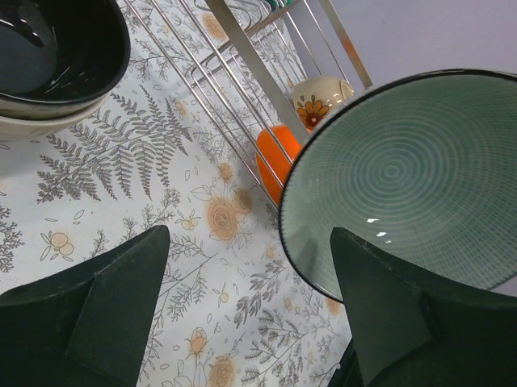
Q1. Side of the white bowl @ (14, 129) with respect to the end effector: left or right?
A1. left

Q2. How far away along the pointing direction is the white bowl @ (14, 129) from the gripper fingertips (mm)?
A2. 41 mm

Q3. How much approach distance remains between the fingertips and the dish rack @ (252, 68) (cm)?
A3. 15.4 cm

